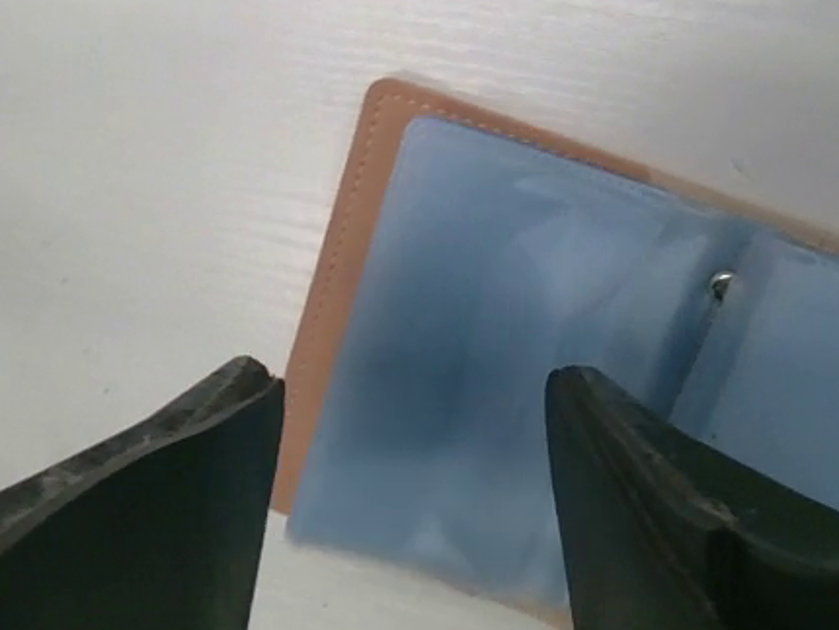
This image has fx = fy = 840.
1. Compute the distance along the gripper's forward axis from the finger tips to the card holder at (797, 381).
0.3 inches
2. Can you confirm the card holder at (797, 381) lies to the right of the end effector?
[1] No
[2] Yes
[2] Yes
